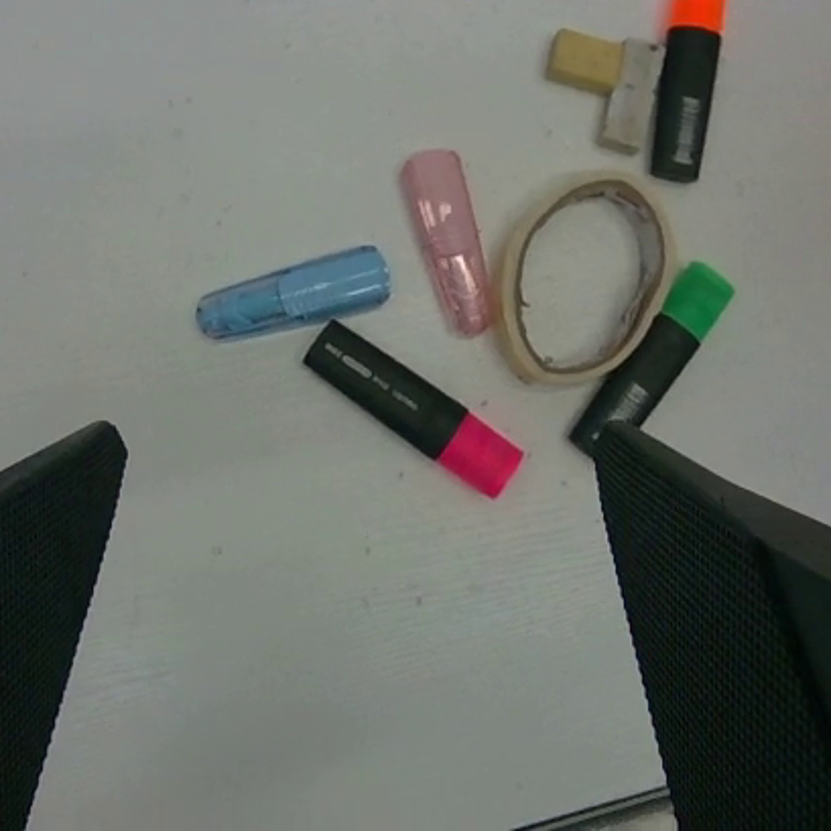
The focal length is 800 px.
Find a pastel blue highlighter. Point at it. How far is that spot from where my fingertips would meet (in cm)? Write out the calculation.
Where the fingertips would meet: pixel (349, 480), depth ≈ 14.8 cm
Pastel blue highlighter: pixel (293, 291), depth ≈ 34.2 cm
Forward = object depth − fingertip depth = 34.2 − 14.8 = 19.4 cm
Right of the fingertips ≈ -3.5 cm
Down from the fingertips ≈ -4.9 cm
Distance = √(forward² + right² + down²) = √(19.4² + (-3.5)² + (-4.9)²) = 20.3 cm
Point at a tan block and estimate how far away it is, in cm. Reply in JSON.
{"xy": [588, 55], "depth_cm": 37.4}
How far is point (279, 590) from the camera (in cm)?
34.2
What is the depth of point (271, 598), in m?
0.342
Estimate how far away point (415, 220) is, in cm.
36.4
